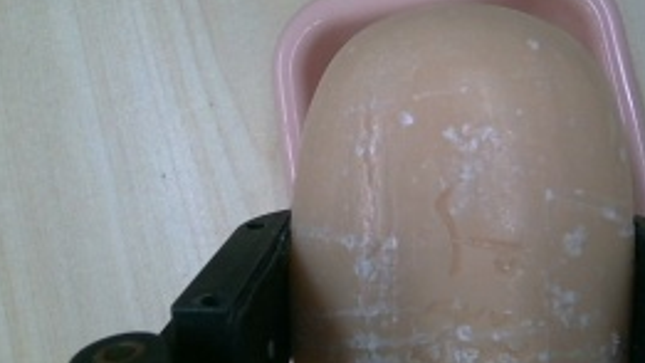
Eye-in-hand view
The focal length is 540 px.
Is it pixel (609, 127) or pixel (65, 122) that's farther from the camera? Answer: pixel (65, 122)
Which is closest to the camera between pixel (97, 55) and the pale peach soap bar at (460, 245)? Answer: pale peach soap bar at (460, 245)
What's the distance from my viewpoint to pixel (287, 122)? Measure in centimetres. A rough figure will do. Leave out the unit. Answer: 13
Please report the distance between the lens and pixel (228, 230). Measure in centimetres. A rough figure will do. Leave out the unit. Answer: 17
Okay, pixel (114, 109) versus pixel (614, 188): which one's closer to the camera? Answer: pixel (614, 188)
